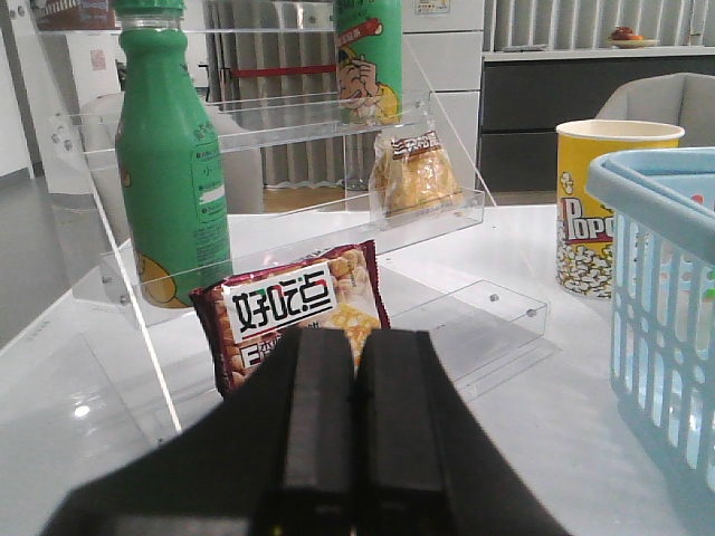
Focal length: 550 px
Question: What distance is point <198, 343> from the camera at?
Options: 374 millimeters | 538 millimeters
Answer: 538 millimeters

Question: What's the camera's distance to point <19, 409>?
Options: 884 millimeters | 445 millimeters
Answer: 445 millimeters

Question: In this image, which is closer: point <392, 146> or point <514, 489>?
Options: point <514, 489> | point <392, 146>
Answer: point <514, 489>

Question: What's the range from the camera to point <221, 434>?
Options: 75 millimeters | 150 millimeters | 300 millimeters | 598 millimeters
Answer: 75 millimeters

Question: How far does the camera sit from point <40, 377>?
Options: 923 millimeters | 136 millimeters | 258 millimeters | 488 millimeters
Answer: 488 millimeters

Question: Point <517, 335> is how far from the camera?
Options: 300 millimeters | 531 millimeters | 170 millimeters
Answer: 531 millimeters

